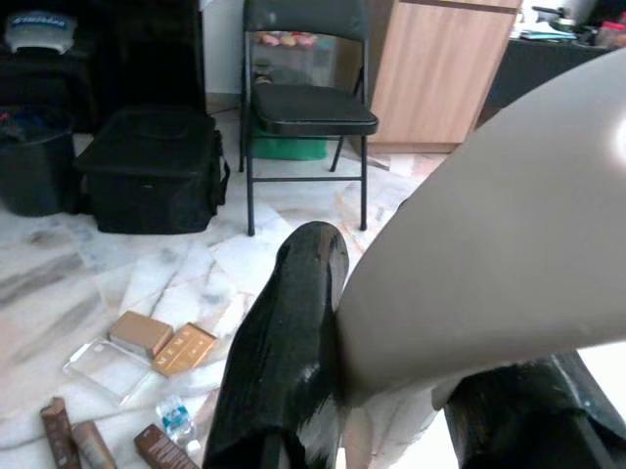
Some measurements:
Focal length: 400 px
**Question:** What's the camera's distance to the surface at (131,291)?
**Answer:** Depth: 1.039 m.

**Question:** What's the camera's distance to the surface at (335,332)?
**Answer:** Depth: 0.067 m.

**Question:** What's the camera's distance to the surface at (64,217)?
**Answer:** Depth: 1.223 m.

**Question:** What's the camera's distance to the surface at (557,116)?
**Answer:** Depth: 0.061 m.

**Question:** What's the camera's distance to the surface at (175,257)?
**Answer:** Depth: 1.159 m.

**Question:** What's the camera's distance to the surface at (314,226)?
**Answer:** Depth: 0.096 m.

